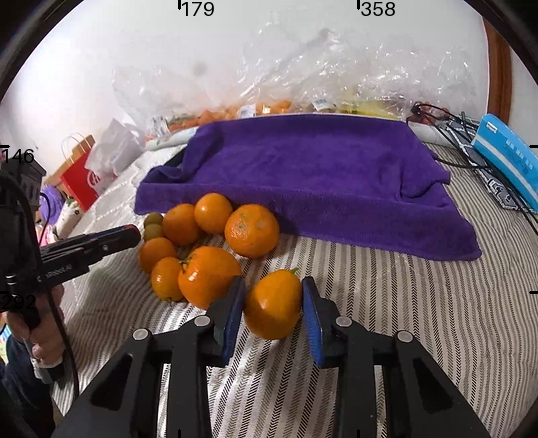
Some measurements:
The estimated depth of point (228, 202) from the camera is 172 mm.
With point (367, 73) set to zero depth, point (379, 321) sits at -163 mm.
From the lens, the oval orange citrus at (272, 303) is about 97 mm away.
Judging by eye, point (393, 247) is 140 mm from the camera.
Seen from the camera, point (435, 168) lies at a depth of 141 mm.
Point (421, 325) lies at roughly 99 mm from the camera.
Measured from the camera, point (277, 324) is 98 mm away.
